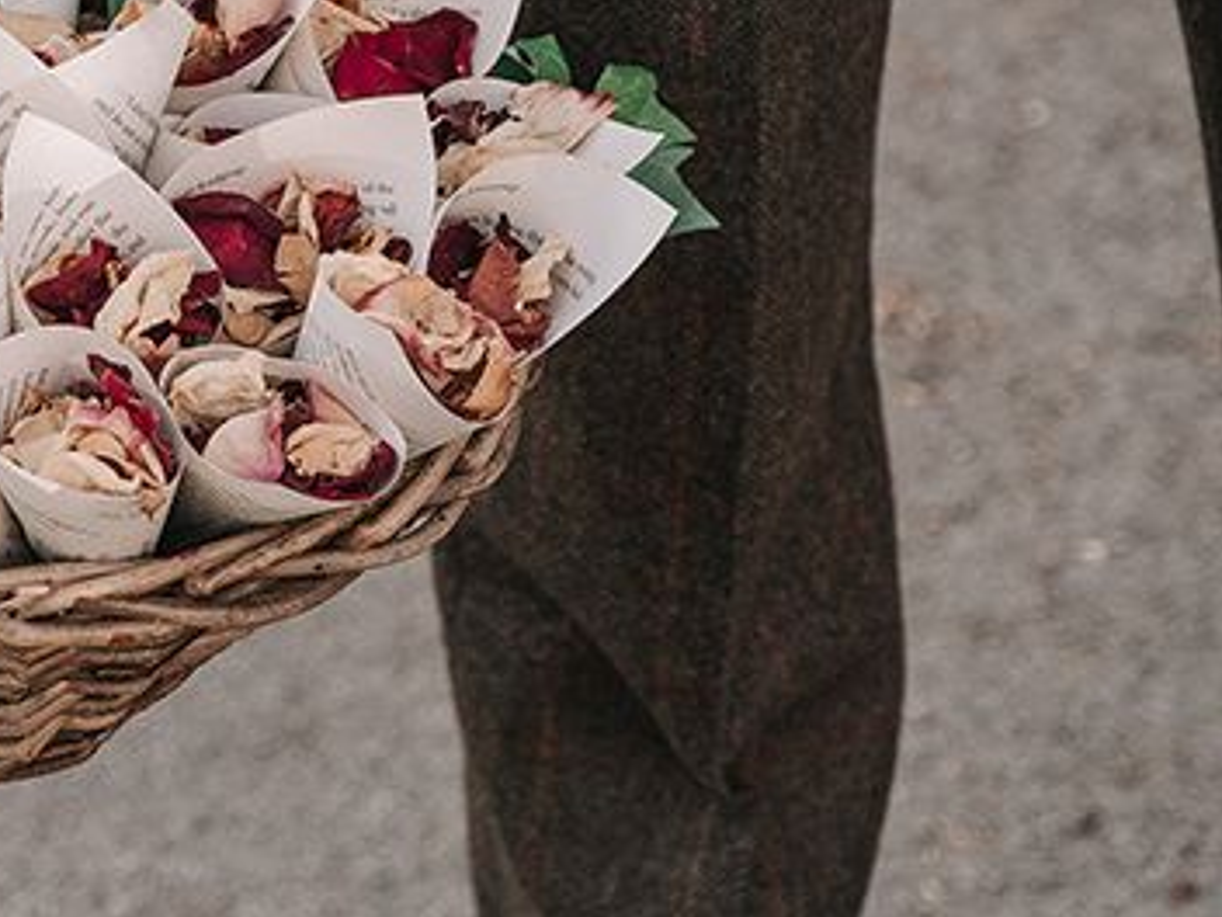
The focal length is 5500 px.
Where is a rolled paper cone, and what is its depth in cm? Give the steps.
Pixel: (529, 213)
Opposite edges: (345, 380), (640, 185)
Span in pixels = √((640 - 345)² + (380 - 185)²) = 354 px
True span ≈ 9.2 cm
Depth = focal length × true span / span in pixels = 5500 × 9.2 / 354 = 142.9 cm
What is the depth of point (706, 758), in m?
1.681
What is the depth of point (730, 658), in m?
1.662
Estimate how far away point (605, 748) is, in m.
1.711
